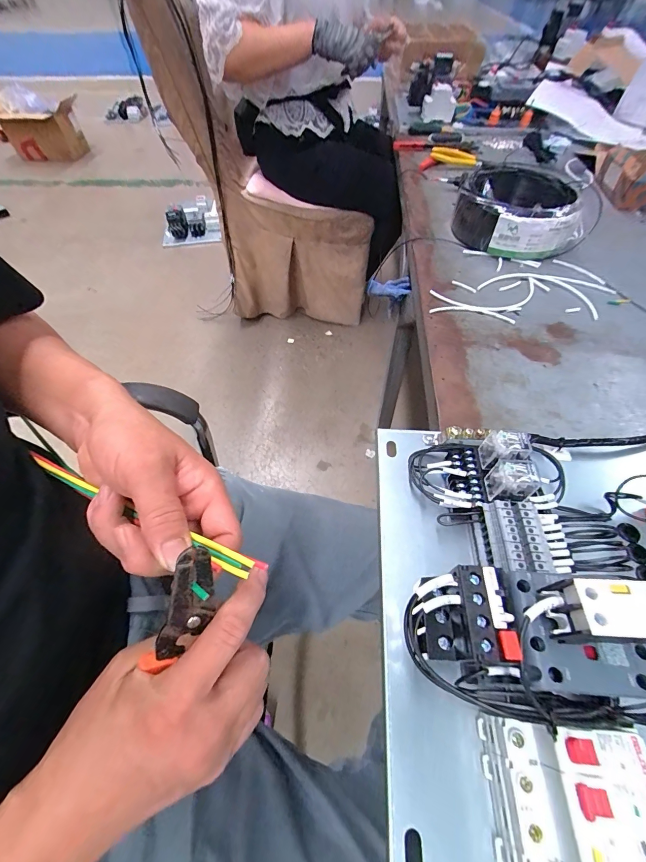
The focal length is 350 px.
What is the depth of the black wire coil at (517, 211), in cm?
59.7
